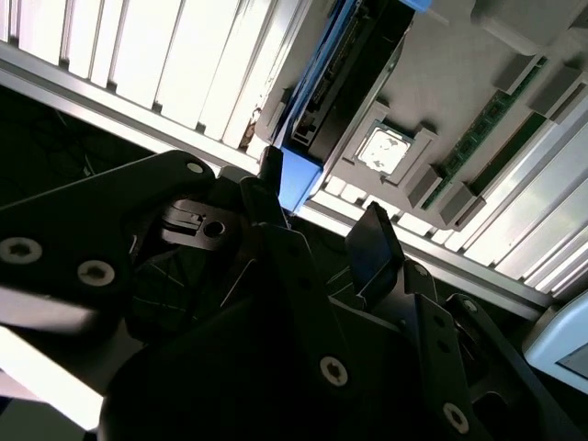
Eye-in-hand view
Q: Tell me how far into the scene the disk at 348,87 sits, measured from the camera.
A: About 14.2 centimeters.
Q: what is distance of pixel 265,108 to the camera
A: About 29.8 centimeters.
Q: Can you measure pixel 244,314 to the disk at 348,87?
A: About 10.2 centimeters.
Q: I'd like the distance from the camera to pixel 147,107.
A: About 30.9 centimeters.
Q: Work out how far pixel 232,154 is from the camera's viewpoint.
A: About 32.7 centimeters.
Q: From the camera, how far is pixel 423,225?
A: About 35.3 centimeters.
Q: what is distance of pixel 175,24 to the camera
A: About 27.4 centimeters.
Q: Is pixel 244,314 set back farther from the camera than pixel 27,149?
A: No.
